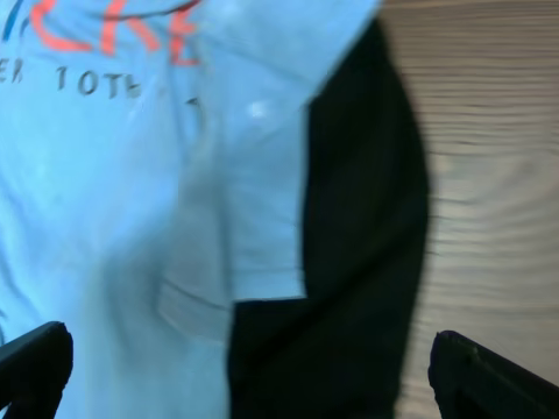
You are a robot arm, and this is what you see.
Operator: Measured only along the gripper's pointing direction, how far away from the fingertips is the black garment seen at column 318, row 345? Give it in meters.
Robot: 0.08 meters
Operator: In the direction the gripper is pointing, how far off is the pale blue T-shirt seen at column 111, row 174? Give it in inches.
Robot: 5 inches
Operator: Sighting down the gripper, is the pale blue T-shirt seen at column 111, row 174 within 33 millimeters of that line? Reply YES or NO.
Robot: NO
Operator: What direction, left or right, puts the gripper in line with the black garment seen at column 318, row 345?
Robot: right
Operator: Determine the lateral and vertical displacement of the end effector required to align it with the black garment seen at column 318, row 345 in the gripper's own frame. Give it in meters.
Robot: 0.04 meters to the right, then 0.08 meters down
